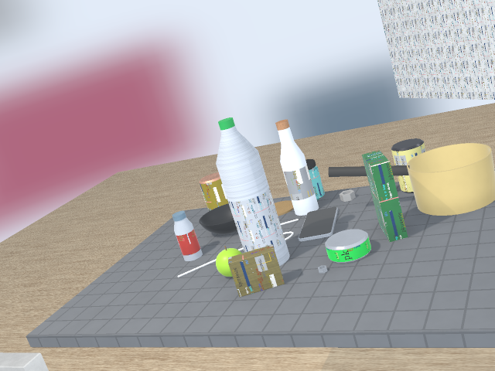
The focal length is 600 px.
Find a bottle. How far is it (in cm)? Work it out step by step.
Pixel: (248, 192)
Endpoints: (227, 199), (268, 187)
Span in the image = sqrt((268 - 227)^2 + (199 - 187)^2) = 43 px
True span: about 8.4 cm
Depth = focal length * true span / span in the image = 600 * 8.4 / 43 = 117.2 cm
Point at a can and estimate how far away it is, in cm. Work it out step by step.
Pixel: (348, 246)
Endpoints: (327, 251), (369, 240)
Span in the image = sqrt((369 - 327)^2 + (251 - 240)^2) = 43 px
True span: about 8.2 cm
Depth = focal length * true span / span in the image = 600 * 8.2 / 43 = 114.4 cm
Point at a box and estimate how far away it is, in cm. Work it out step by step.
Pixel: (384, 195)
Endpoints: (374, 152), (396, 239)
Span in the image = sqrt((396 - 374)^2 + (239 - 152)^2) = 90 px
True span: about 17.7 cm
Depth = focal length * true span / span in the image = 600 * 17.7 / 90 = 118.0 cm
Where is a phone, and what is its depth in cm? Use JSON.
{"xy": [319, 224], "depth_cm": 133.8}
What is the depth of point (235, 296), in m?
1.139
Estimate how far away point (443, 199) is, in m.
1.193
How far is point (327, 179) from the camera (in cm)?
473.9
